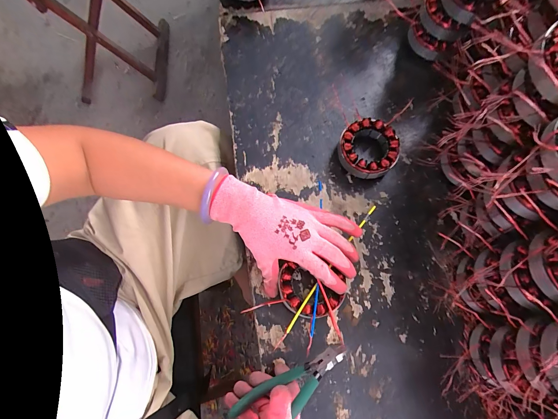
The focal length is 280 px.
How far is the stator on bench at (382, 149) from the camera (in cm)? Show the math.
Edge pixels: (337, 148), (400, 148)
True size ≈ 9.5 cm
Apparent size = 400 - 337 = 63 px
Depth = focal length * true size / apparent size = 280 * 9.5 / 63 = 42.2 cm
